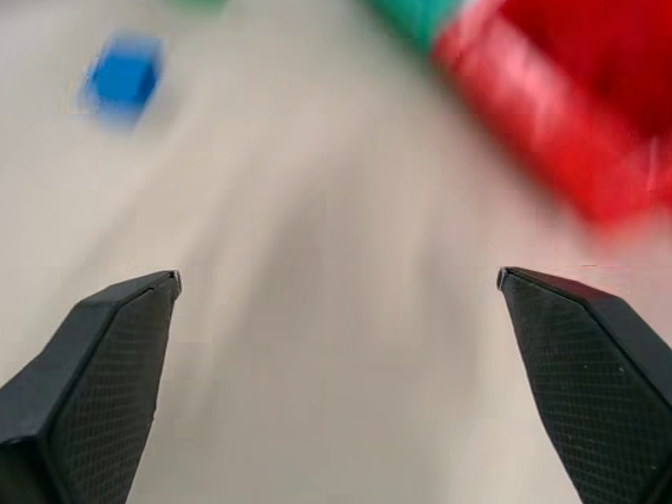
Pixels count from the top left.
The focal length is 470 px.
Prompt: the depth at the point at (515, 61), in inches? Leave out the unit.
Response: 7.6

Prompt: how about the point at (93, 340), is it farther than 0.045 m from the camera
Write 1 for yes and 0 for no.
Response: 1

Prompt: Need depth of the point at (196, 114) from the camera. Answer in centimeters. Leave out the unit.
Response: 20.2

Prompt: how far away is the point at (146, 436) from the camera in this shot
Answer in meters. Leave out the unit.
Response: 0.080

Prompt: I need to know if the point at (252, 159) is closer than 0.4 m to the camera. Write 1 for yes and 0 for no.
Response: 1

